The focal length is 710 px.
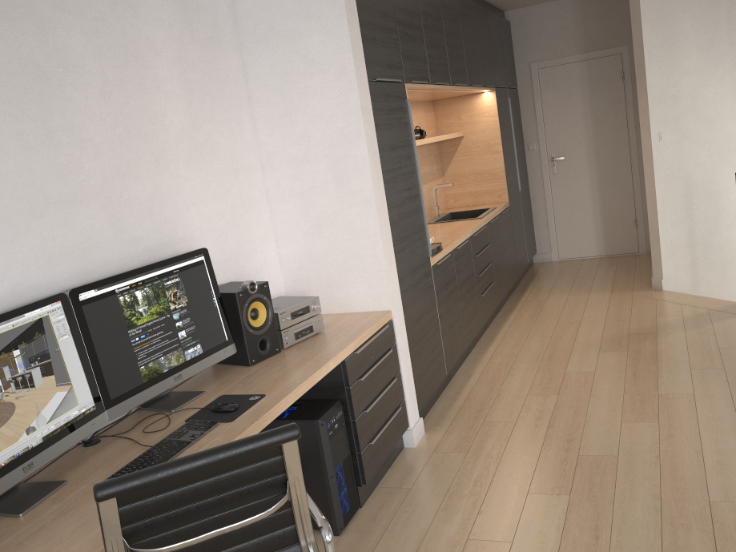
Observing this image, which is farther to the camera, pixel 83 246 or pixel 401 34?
pixel 401 34

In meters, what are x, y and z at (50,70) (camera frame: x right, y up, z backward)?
(-1.09, 0.71, -2.45)

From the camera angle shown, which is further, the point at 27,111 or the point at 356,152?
the point at 356,152

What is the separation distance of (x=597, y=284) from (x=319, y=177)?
3804mm

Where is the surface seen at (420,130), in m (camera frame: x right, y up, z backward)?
(0.43, 1.18, -5.72)

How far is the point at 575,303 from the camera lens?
19.7 feet

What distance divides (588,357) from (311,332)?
2178 millimetres

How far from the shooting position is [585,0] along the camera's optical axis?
711cm

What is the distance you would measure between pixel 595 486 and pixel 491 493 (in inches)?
17.6

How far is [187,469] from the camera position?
1.55 meters

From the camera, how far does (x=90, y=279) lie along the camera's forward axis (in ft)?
8.35

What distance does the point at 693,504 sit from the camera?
2828 millimetres

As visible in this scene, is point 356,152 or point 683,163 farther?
point 683,163

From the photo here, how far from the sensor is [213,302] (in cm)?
292

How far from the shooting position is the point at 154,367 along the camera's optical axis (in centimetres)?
259

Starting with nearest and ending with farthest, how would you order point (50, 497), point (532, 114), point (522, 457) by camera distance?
1. point (50, 497)
2. point (522, 457)
3. point (532, 114)

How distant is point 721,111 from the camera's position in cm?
600

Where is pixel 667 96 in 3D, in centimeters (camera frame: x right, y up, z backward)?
(243, 146, -575)

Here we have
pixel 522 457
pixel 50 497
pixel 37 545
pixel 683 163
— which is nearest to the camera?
pixel 37 545

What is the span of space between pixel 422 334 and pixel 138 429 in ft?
6.27

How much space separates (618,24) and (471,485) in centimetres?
553

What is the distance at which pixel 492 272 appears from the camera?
18.9 feet

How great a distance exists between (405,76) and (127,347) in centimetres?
238
